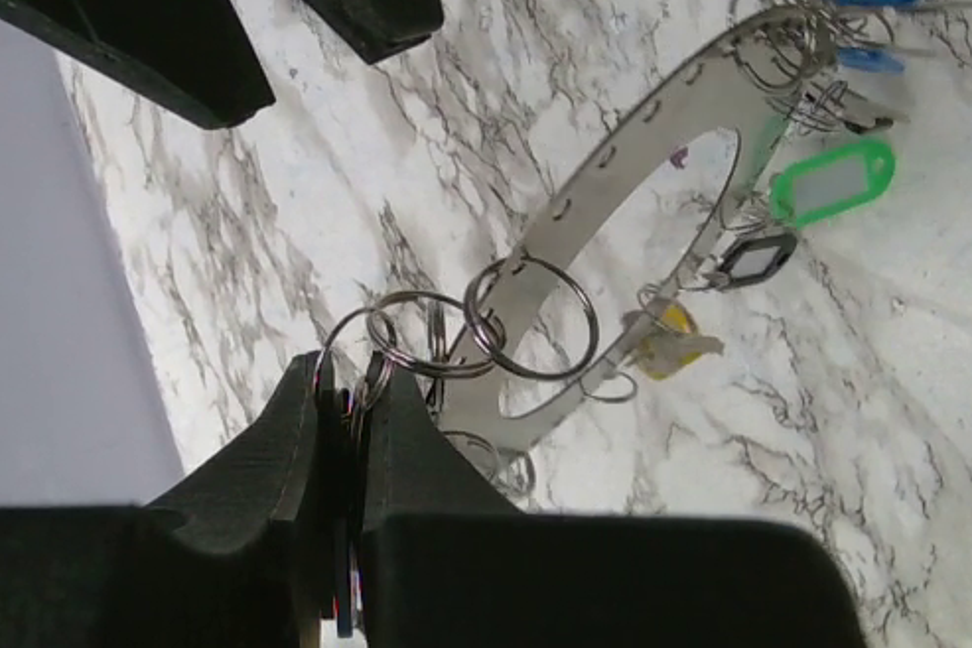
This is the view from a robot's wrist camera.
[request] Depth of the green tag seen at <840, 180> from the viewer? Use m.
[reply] 0.274 meters
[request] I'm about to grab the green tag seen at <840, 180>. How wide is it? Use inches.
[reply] 0.9 inches
